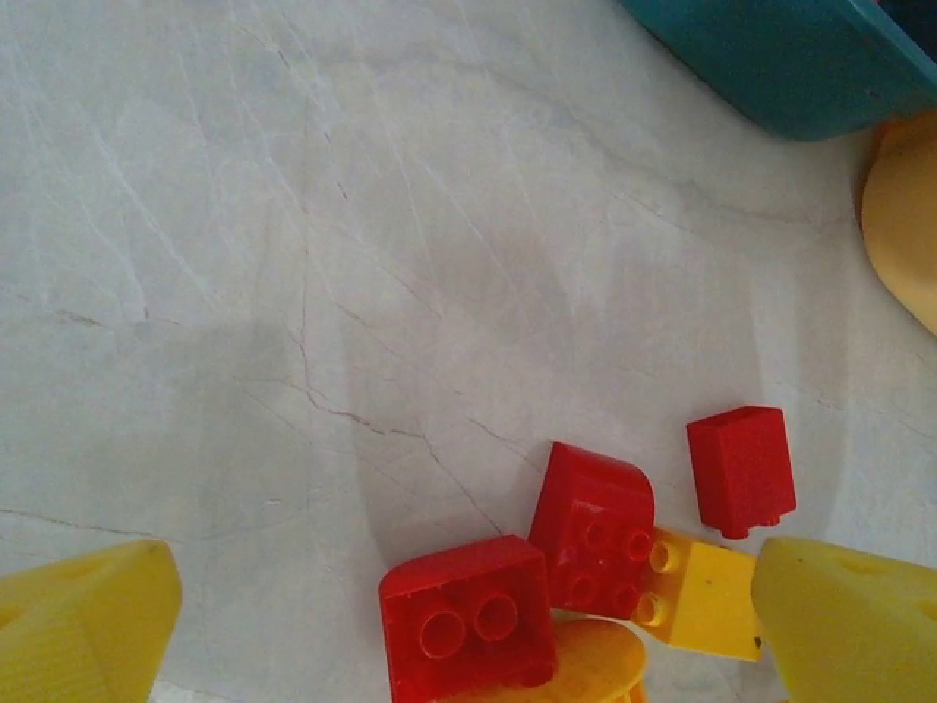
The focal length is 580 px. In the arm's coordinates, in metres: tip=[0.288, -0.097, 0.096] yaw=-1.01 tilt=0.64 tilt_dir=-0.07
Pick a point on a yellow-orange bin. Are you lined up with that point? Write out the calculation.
Yellow-orange bin: at (901, 220)
Going straight down, the gripper lands at: (351, 489)
Gap right in the picture ≈ 0.207 m
Gap up in the picture ≈ 0.093 m
Picture right, in the arm's axes = (cos(yaw), sin(yaw)) = (cos(-1.01), sin(-1.01)) = (0.532, -0.847)
Picture up, in the arm's axes = (-sin(yaw), cos(yaw)) = (0.847, 0.532)
Move = gap right × picture right + gap up × picture up = 0.207 × (0.532, -0.847) + 0.093 × (0.847, 0.532) = (0.189, -0.126) m
Target = tip + move = (0.288, -0.097) + (0.189, -0.126) = (0.477, -0.223) m
Length of the move = √(0.189² + (-0.126)²) = 0.227 m
Lined up (within 0.02 m)? 0.227 ≥ 0.02, so no
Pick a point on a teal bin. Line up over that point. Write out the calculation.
Teal bin: at (791, 59)
Going straight down, the gripper lands at: (351, 489)
Gap right in the picture ≈ 0.126 m
Gap up in the picture ≈ 0.131 m
Picture right, in the arm's axes = (cos(yaw), sin(yaw)) = (cos(-1.01), sin(-1.01)) = (0.532, -0.847)
Picture up, in the arm's axes = (-sin(yaw), cos(yaw)) = (0.847, 0.532)
Move = gap right × picture right + gap up × picture up = 0.126 × (0.532, -0.847) + 0.131 × (0.847, 0.532) = (0.178, -0.037) m
Target = tip + move = (0.288, -0.097) + (0.178, -0.037) = (0.466, -0.134) m
Length of the move = √(0.178² + (-0.037)²) = 0.182 m
Lined up before moving (within 0.02 m)? 0.182 ≥ 0.02, so no
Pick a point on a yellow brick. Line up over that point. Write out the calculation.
Yellow brick: at (706, 593)
Going straight down, the gripper lands at: (351, 489)
Gap right in the picture ≈ 0.100 m
Gap up in the picture ≈ -0.033 m
Picture right, in the arm's axes = (cos(yaw), sin(yaw)) = (cos(-1.01), sin(-1.01)) = (0.532, -0.847)
Picture up, in the arm's axes = (-sin(yaw), cos(yaw)) = (0.847, 0.532)
Move = gap right × picture right + gap up × picture up = 0.100 × (0.532, -0.847) + (-0.033) × (0.847, 0.532) = (0.025, -0.102) m
Target = tip + move = (0.288, -0.097) + (0.025, -0.102) = (0.313, -0.199) m
Length of the move = √(0.025² + (-0.102)²) = 0.105 m
Lined up before moving (within 0.02 m)? 0.105 ≥ 0.02, so no
